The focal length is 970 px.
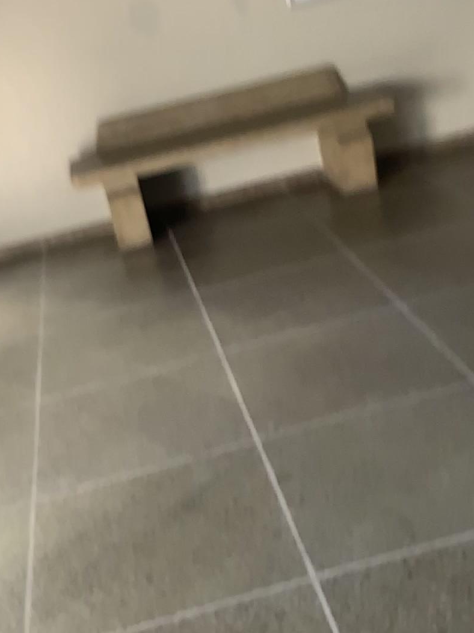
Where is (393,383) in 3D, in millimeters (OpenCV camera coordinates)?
(482, 206, 3048)

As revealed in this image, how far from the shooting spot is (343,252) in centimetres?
421

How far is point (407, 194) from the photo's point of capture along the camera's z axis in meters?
4.80

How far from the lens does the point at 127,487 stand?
2802 millimetres

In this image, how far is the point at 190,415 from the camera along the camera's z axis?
312cm

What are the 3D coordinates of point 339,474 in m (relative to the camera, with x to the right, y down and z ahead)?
(0.27, 0.42, 2.65)

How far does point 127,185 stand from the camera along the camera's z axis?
4.88 m

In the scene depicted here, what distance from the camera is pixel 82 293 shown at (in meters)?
4.45

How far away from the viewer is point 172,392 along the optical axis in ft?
10.8

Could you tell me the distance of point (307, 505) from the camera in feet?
8.36

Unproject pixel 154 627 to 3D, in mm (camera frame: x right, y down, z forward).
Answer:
(-188, 704, 2246)

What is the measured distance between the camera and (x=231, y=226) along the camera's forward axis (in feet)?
16.0
